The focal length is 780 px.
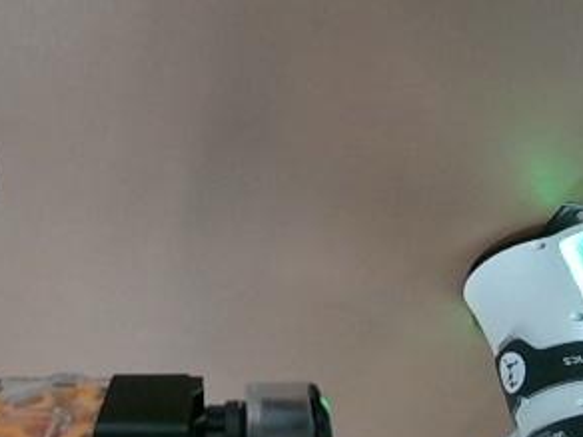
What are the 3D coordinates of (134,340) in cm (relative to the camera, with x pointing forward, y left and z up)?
(86.1, 17.7, -13.7)

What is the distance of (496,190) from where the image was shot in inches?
28.06

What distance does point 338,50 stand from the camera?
0.573 m

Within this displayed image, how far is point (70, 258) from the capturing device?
0.738 metres

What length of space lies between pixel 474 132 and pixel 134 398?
523 mm

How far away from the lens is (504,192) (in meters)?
0.716

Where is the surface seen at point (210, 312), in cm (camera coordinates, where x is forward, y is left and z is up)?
(82.8, 8.8, -10.1)

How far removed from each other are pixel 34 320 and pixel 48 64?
0.358 metres

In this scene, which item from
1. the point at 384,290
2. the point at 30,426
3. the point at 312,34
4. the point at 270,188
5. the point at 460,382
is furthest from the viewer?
the point at 460,382

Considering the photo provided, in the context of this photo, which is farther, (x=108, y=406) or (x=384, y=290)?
(x=384, y=290)

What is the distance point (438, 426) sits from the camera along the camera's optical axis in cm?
109.4

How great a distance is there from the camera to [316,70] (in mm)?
586

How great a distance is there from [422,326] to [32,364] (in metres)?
0.452

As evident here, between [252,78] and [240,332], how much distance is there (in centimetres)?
36.4

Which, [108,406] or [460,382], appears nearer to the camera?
[108,406]

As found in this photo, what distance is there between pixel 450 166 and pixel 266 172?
0.519ft

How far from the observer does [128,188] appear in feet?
2.193

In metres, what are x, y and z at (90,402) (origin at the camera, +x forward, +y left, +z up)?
(0.177, 0.047, -0.043)

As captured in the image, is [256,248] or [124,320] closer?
[256,248]

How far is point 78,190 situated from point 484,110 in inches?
13.65

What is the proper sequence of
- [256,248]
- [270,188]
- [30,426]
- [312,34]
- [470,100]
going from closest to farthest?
[30,426]
[312,34]
[470,100]
[270,188]
[256,248]

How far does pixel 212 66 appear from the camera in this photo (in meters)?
0.574

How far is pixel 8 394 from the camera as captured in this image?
7.15 inches
